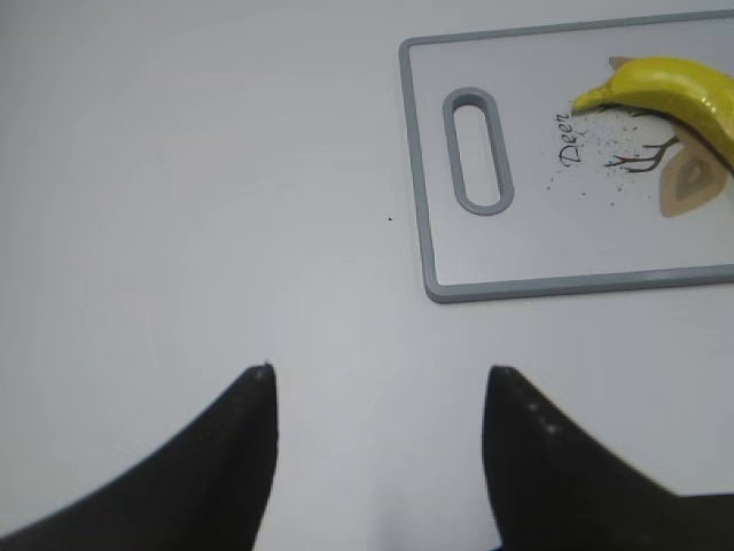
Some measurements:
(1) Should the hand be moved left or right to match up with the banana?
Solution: right
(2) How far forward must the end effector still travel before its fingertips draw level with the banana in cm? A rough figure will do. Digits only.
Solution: 30
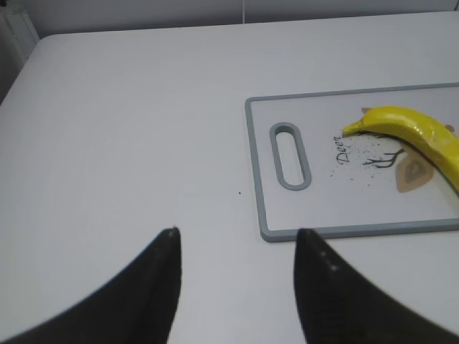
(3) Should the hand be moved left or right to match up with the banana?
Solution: right
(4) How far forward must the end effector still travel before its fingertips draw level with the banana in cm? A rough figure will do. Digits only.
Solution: 32
